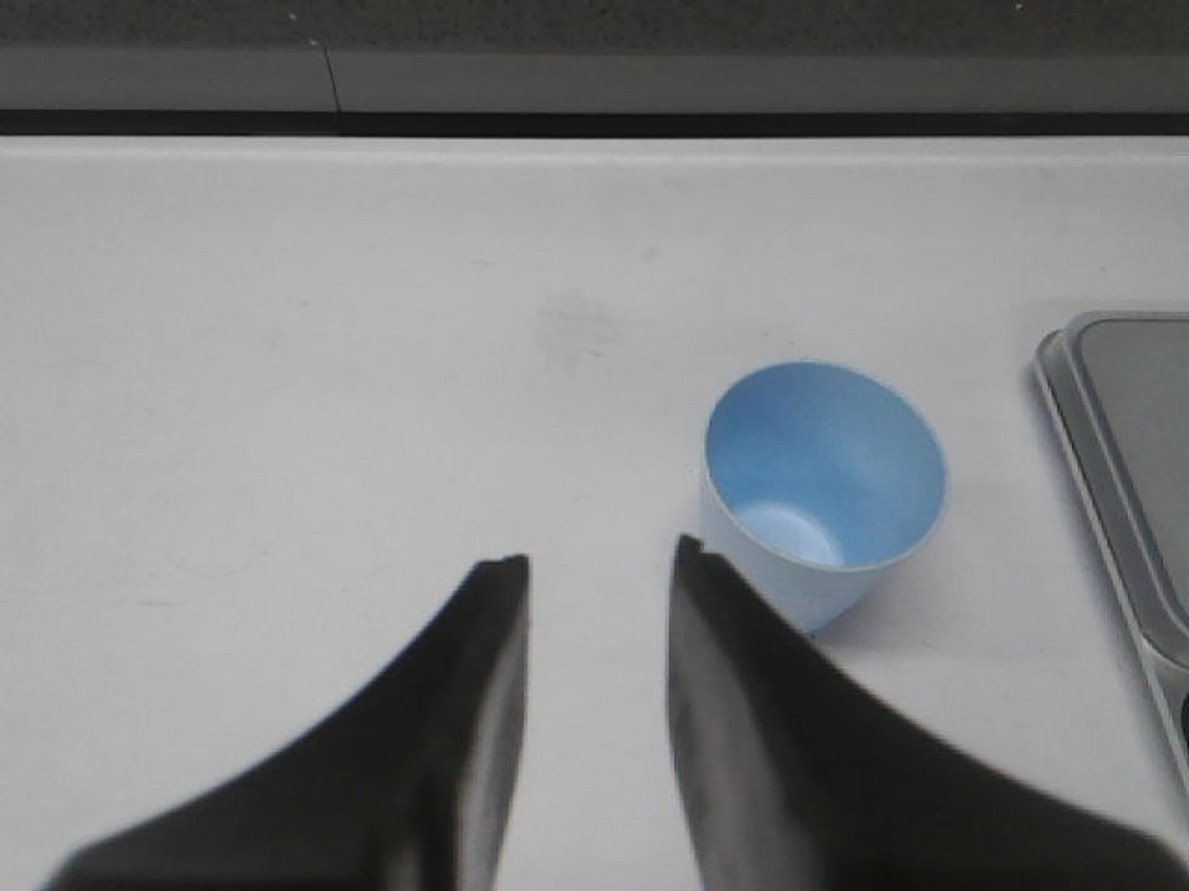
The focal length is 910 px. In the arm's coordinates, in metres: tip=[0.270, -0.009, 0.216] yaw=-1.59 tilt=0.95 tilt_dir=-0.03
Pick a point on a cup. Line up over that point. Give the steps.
Cup: at (823, 481)
Spot straight below the gripper: (558, 882)
Error right in the picture ≈ 0.094 m
Error up in the picture ≈ 0.132 m
Picture right, in the arm's axes = (cos(yaw), sin(yaw)) = (cos(-1.59), sin(-1.59)) = (-0.019, -1.000)
Picture up, in the arm's axes = (-sin(yaw), cos(yaw)) = (1.000, -0.019)
Move = error right × picture right + error up × picture up = 0.094 × (-0.019, -1.000) + 0.132 × (1.000, -0.019) = (0.130, -0.097) m
Goal = tip + move = (0.270, -0.009) + (0.130, -0.097) = (0.400, -0.106) m
Length of the move = √(0.130² + (-0.097)²) = 0.162 m
Lined up to begin with (within 0.02 m)? 0.162 ≥ 0.02, so no
